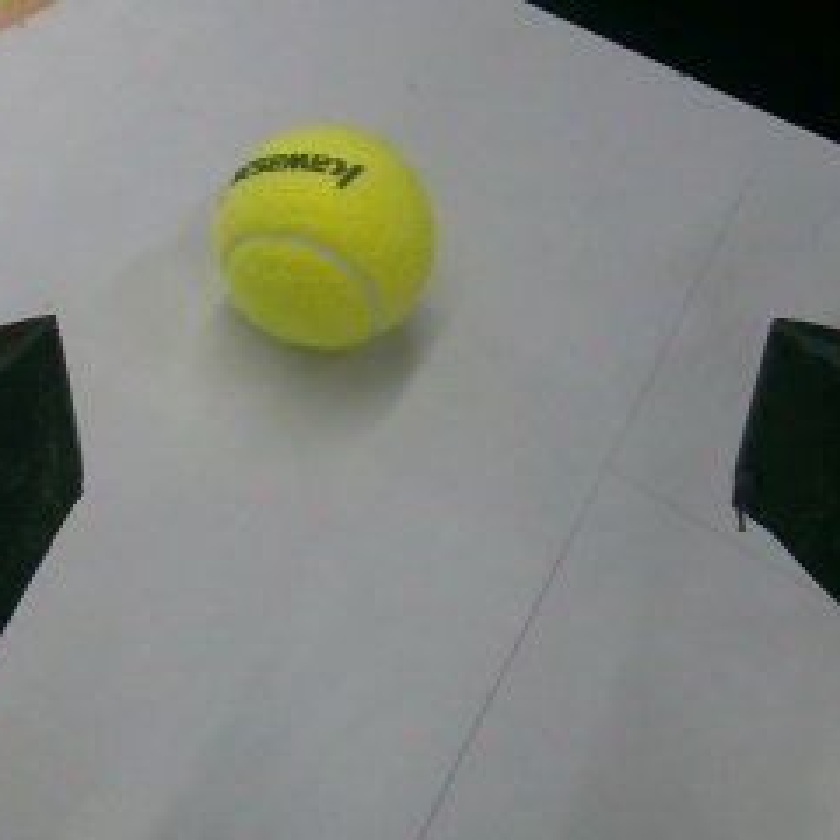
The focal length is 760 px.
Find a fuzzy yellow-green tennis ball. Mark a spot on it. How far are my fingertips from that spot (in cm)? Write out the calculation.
Where the fingertips would meet: pixel (393, 387), depth ≈ 10.8 cm
Fuzzy yellow-green tennis ball: pixel (327, 211), depth ≈ 20.1 cm
Forward = object depth - fingertip depth = 20.1 - 10.8 = 9.3 cm
Right of the fingertips ≈ -1.3 cm
Down from the fingertips ≈ -5.1 cm
Straight-line distance = sqrt(forward^2 + right^2 + down^2) = sqrt(9.3^2 + (-1.3)^2 + (-5.1)^2) = 10.7 cm
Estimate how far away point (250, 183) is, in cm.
21.0
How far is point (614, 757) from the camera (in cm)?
19.3
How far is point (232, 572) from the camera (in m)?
0.205
